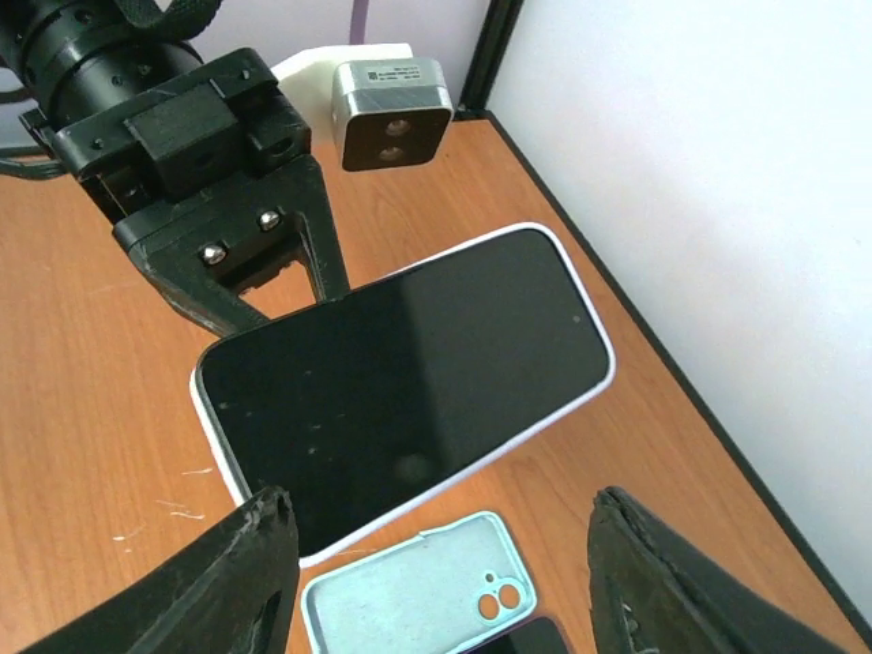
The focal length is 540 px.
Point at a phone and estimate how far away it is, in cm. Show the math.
Location: (364, 401)
Edges: (357, 290), (453, 482)
Span in the image = √((453 − 357)² + (482 − 290)²) = 215 px
True span ≈ 7.2 cm
Depth = focal length × true span / span in the image = 540 × 7.2 / 215 = 18.1 cm
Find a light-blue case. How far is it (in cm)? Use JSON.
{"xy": [406, 600], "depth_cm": 35.5}
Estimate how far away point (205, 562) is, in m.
0.065
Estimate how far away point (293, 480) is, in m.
0.159
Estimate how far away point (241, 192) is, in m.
0.173
